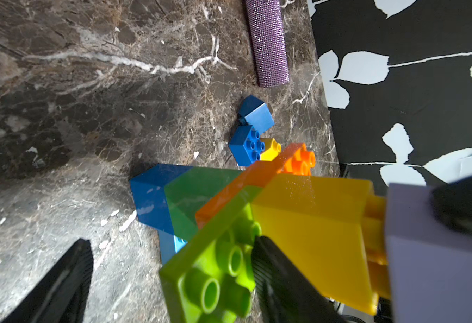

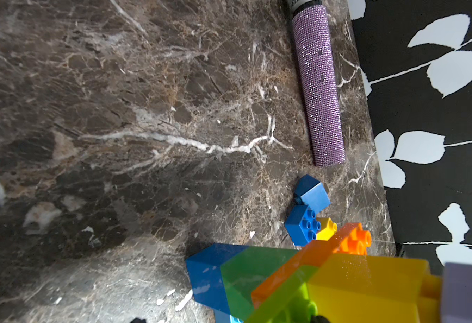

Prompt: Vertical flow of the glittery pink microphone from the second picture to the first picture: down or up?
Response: Up.

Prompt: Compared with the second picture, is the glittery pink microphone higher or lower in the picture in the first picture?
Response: Higher.

